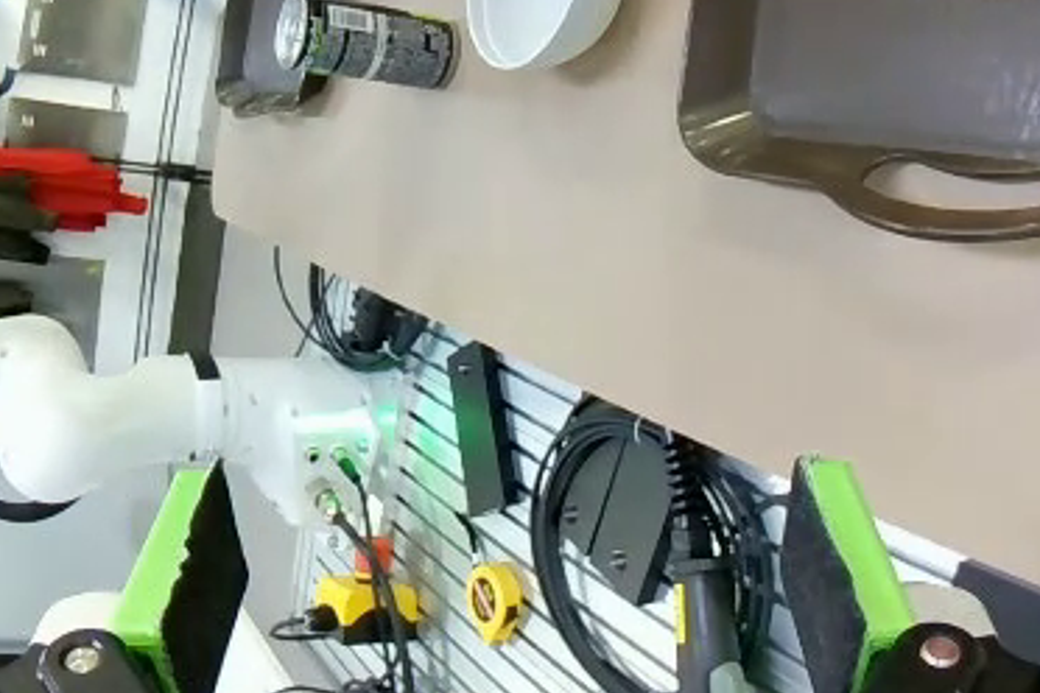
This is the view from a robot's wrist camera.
the black can at column 325, row 34 breadth (centimeters): 4.6
the black can at column 325, row 34 z-depth (centimeters): 63.3
the black can at column 325, row 34 actual length (centimeters): 12.3
